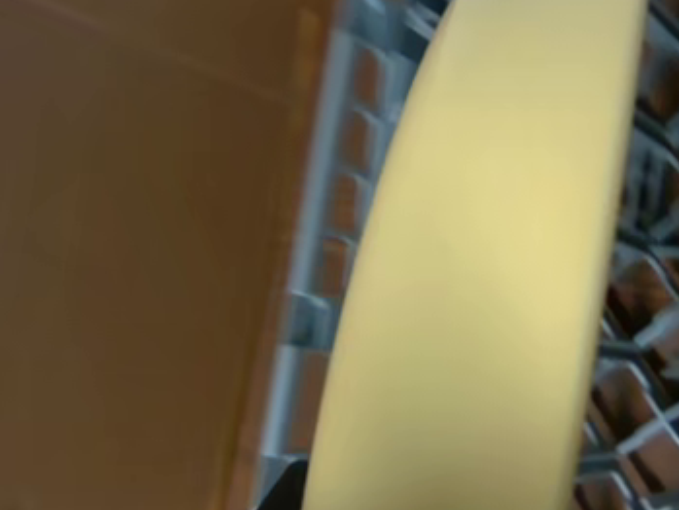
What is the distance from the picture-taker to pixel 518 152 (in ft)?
0.227

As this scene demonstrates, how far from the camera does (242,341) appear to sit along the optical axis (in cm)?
57.1

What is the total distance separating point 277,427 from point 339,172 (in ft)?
0.513

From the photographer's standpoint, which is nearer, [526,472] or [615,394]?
[526,472]

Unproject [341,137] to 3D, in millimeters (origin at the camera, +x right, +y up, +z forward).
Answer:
(2, 71, 384)

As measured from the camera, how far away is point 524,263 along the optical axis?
0.065 meters

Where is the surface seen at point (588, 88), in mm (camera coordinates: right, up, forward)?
(27, 18, 69)

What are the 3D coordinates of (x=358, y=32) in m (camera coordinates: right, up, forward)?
(0.012, 0.136, 0.390)

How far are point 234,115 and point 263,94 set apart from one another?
0.036 meters

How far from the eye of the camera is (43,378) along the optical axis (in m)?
0.466

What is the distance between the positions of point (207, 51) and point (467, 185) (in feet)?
1.636

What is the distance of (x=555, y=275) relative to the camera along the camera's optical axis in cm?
6.4

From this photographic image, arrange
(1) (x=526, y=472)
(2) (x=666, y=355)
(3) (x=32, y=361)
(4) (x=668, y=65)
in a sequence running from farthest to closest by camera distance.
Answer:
(3) (x=32, y=361) > (4) (x=668, y=65) > (2) (x=666, y=355) > (1) (x=526, y=472)

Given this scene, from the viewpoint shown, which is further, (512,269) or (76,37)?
(76,37)

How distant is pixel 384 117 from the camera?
402mm

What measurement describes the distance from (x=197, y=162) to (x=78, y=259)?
0.405ft

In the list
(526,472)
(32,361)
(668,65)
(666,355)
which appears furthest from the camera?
(32,361)

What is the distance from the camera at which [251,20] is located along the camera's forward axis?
0.550 meters

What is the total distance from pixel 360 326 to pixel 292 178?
528 mm

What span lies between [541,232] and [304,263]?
313 mm

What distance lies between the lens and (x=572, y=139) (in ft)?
0.222

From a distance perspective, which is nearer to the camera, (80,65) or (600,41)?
(600,41)

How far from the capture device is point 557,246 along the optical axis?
0.065 metres
